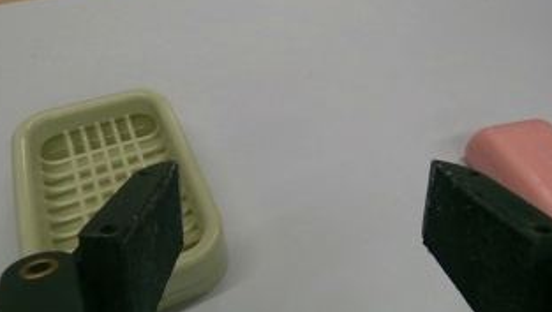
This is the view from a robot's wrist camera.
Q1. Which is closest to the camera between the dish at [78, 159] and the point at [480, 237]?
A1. The point at [480, 237]

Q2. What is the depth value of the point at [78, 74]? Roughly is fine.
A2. About 28 centimetres

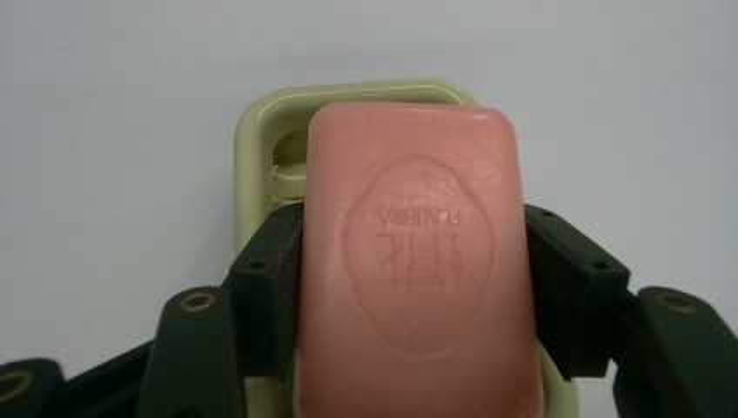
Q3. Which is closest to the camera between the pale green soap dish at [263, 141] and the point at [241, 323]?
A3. The point at [241, 323]

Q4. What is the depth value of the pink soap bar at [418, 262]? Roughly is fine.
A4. About 8 centimetres

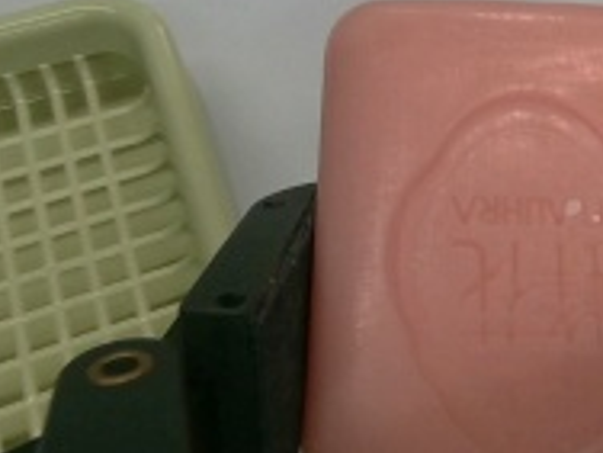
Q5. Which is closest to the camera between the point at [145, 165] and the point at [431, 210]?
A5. The point at [431, 210]

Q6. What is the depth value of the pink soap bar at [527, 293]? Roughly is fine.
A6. About 8 centimetres

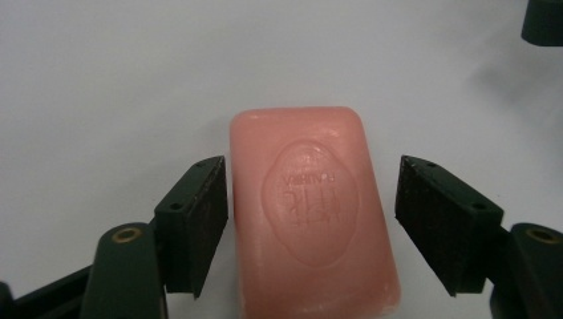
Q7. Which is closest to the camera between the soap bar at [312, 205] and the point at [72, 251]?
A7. The soap bar at [312, 205]

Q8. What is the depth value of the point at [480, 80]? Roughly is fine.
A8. About 16 centimetres

